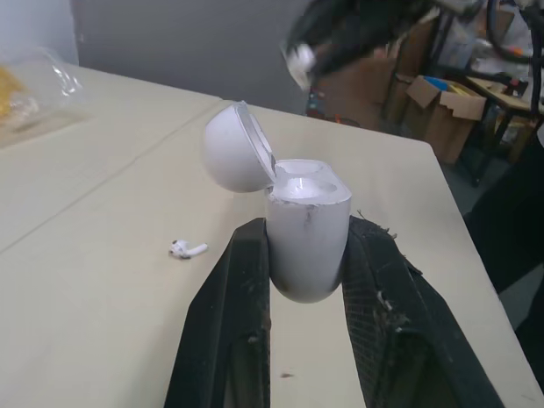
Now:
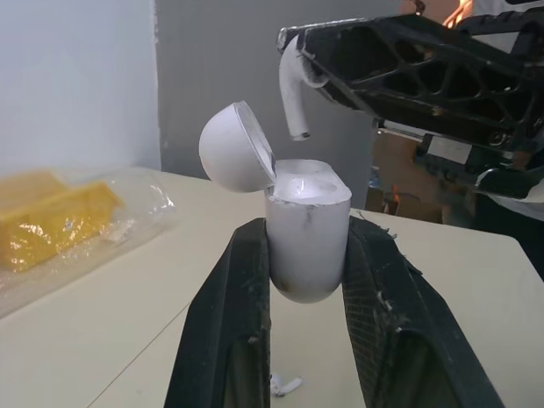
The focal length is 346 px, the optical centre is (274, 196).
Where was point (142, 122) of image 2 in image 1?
[49, 5]
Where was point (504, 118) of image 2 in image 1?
moved
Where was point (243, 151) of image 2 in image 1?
moved
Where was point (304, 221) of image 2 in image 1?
moved
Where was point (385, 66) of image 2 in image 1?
moved
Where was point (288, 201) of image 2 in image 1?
moved
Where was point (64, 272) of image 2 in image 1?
out of view
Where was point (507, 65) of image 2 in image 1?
moved
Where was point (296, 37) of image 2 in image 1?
moved
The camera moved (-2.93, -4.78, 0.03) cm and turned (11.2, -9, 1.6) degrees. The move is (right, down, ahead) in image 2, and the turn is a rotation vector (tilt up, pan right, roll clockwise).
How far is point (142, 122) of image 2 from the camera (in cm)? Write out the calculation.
In image 1: (49, 5)
Lens distortion: small
Corrected for the turn = (49, 5) rotated by (-11.2, 9, -1.6) degrees = (130, 101)
Disparity in y = 101 − 122 = -21 px
Pixels from centre = 101 − 196 = -95 px
Depth = (focal length × move down − pixels from centre × move ahead) ÷ disparity = (346 × (-4.78) − (-95) × 0.03) ÷ (-21) = (-1653.88 − (-2.85)) ÷ (-21) = -1651.03 ÷ (-21) = 78.6 cm
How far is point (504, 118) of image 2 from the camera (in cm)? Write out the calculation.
In image 1: it moved, so can't triangulate
Estimated depth ≈ 8.9 cm
